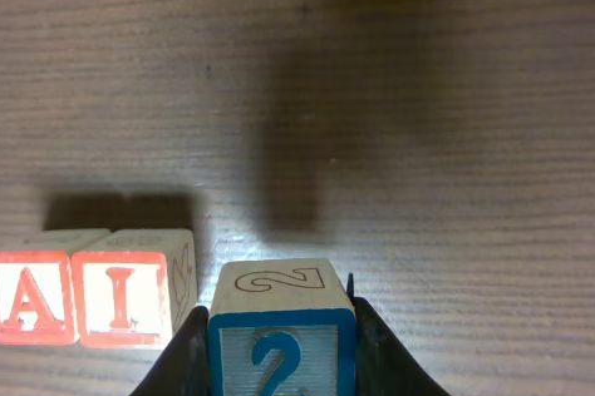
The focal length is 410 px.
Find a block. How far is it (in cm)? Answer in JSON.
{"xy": [281, 320], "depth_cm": 7.9}
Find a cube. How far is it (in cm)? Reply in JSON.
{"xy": [133, 273], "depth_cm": 12.2}
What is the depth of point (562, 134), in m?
0.134
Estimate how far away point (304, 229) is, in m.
0.147
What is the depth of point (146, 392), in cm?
6.2
